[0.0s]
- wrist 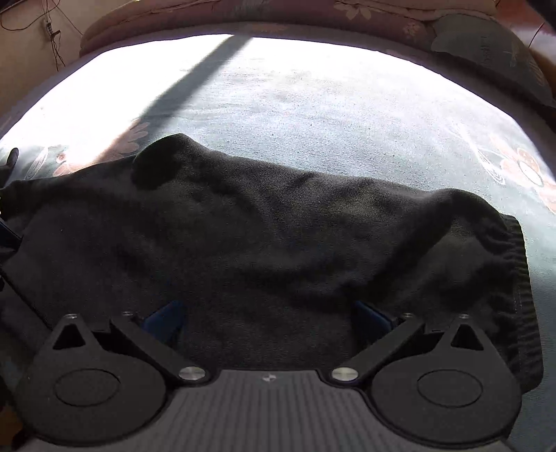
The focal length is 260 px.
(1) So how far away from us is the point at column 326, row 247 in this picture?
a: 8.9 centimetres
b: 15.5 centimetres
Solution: b
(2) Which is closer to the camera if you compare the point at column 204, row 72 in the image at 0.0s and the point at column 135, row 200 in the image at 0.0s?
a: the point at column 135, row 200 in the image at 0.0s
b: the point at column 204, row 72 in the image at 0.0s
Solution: a
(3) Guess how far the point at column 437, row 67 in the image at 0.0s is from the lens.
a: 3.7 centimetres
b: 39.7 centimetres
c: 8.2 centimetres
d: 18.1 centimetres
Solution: b
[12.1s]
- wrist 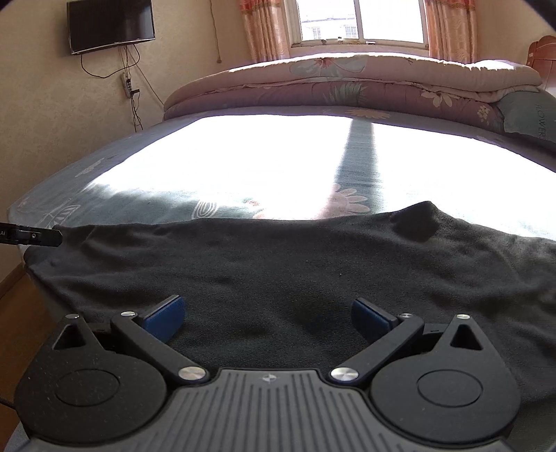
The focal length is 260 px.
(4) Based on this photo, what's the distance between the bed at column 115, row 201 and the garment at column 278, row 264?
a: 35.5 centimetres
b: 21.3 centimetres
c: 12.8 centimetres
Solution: a
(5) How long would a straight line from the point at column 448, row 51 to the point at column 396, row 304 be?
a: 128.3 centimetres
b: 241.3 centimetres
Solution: b
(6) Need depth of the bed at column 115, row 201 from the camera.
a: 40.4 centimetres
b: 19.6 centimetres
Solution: a
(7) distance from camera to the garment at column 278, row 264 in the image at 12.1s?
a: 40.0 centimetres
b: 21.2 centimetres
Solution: b
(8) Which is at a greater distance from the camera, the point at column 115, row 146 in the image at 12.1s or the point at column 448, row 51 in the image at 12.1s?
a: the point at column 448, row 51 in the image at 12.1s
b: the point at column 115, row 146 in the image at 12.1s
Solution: a
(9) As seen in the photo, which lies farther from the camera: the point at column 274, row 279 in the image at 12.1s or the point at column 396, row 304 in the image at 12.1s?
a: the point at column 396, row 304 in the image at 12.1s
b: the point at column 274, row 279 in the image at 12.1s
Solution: b
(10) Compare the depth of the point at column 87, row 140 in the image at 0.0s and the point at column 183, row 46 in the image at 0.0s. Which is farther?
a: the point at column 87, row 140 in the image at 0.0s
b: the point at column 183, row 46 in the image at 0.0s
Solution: b
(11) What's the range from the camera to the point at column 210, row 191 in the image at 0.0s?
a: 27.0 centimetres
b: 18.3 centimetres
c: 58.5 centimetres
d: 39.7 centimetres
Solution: b
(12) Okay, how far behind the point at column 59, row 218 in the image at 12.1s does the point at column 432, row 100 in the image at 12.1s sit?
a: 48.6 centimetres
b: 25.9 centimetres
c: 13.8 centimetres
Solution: b
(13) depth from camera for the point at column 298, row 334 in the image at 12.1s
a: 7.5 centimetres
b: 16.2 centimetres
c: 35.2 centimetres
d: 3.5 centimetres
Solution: b
